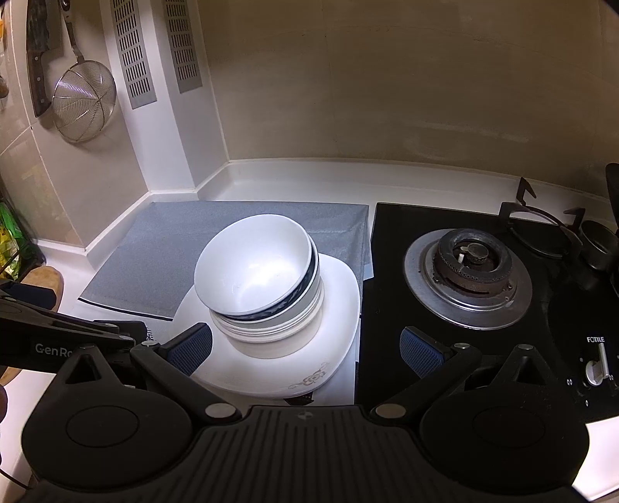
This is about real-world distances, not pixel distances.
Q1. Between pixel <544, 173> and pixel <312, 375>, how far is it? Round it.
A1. It's about 63 centimetres.

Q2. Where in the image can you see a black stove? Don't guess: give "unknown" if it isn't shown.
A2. <464, 271>

